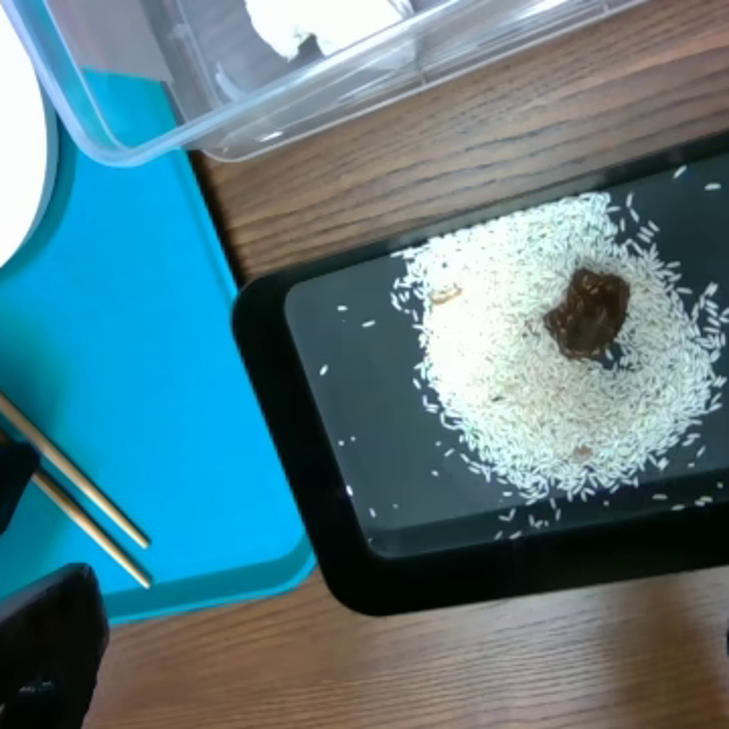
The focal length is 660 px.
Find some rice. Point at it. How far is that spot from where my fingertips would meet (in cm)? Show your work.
Where the fingertips would meet: at (412, 603), depth ≈ 9.5 cm
Rice: at (533, 403), depth ≈ 33.3 cm
Ahead = object depth − fingertip depth = 33.3 − 9.5 = 23.8 cm
Right of the fingertips ≈ 6.1 cm
Down from the fingertips ≈ -1.4 cm
Straight-line distance = √(ahead² + right² + down²) = √(23.8² + 6.1² + (-1.4)²) = 24.6 cm
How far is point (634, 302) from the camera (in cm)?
31.0
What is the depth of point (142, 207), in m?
0.351
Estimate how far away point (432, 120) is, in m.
0.312
